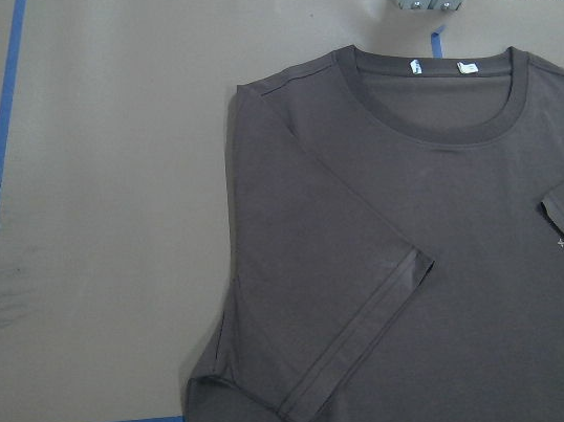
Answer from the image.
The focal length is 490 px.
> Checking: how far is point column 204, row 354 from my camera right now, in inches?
approximately 13.9 inches
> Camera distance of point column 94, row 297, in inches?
approximately 14.2 inches
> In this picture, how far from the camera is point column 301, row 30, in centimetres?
approximately 48.1 centimetres
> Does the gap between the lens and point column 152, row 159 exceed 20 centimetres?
yes
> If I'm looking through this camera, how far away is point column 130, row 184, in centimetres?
approximately 39.9 centimetres
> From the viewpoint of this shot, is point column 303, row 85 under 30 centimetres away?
no
